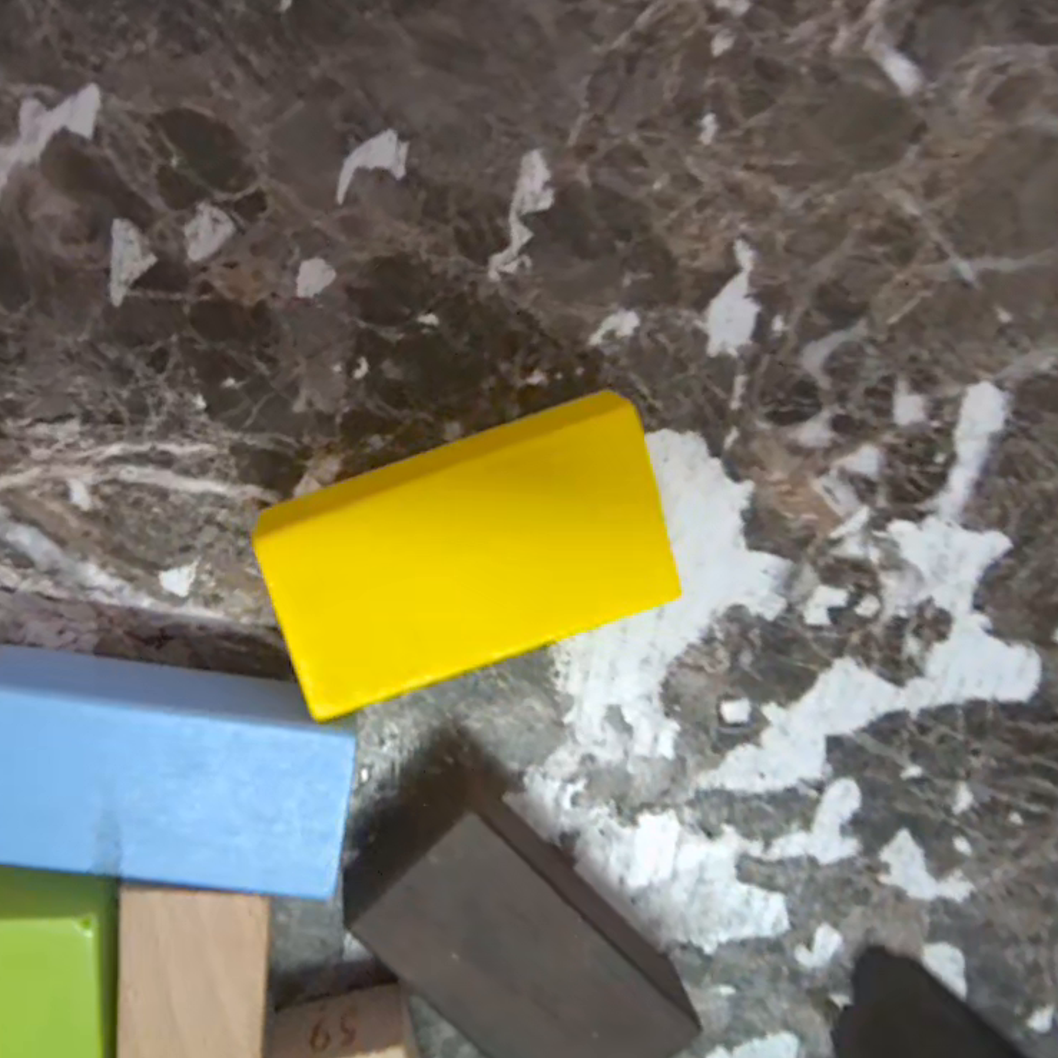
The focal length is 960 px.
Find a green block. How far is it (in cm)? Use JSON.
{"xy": [19, 932], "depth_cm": 15.6}
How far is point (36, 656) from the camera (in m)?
0.157
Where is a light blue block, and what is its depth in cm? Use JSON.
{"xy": [143, 770], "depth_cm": 15.0}
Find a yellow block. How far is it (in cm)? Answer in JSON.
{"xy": [496, 544], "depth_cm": 14.5}
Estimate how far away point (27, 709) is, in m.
0.147
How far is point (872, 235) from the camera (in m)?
0.153
